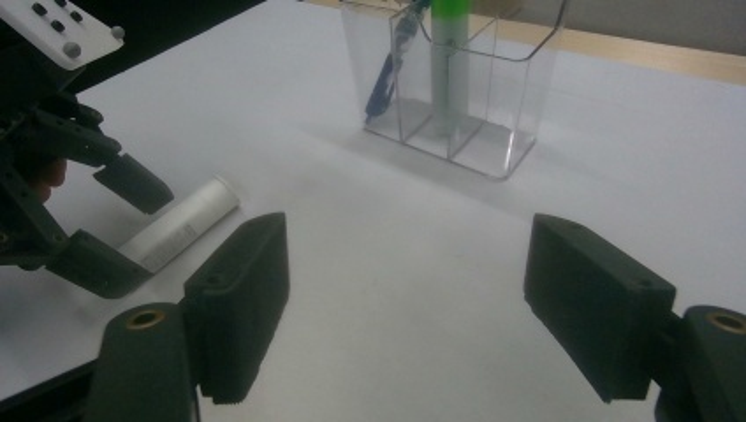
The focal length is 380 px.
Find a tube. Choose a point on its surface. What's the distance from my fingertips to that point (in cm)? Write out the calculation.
Where the fingertips would meet: pixel (402, 240), depth ~ 11.2 cm
Tube: pixel (180, 224), depth ~ 24.0 cm
Ahead = object depth - fingertip depth = 24.0 - 11.2 = 12.8 cm
Right of the fingertips ~ -13.0 cm
Down from the fingertips ~ -0.1 cm
Distance = sqrt(ahead**2 + right**2 + down**2) = sqrt(12.8**2 + (-13.0)**2 + (-0.1)**2) = 18.2 cm
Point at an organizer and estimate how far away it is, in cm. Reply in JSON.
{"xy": [511, 132], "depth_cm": 22.8}
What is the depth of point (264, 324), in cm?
8.0
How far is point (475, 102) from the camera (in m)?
0.227
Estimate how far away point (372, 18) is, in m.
0.234
